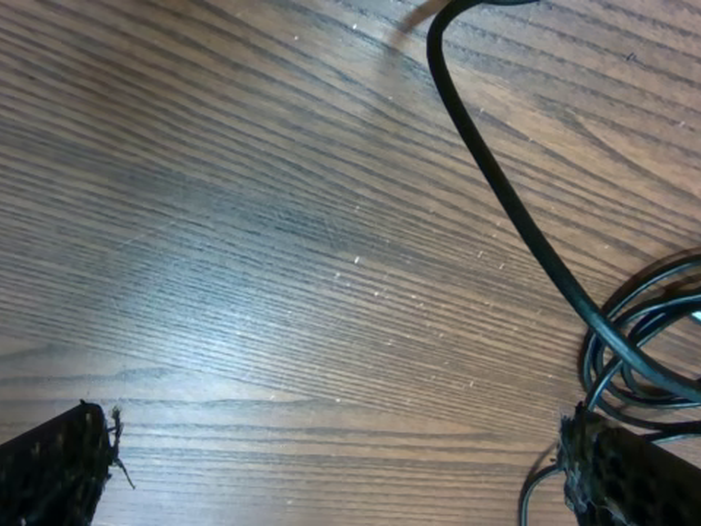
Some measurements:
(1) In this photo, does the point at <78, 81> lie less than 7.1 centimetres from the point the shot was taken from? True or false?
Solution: false
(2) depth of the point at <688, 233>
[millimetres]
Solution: 215 millimetres
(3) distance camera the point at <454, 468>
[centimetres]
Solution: 27.7 centimetres
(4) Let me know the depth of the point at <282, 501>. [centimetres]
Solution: 27.1 centimetres
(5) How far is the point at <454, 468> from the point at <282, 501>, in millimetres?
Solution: 102 millimetres
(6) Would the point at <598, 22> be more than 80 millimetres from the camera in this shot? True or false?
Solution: true
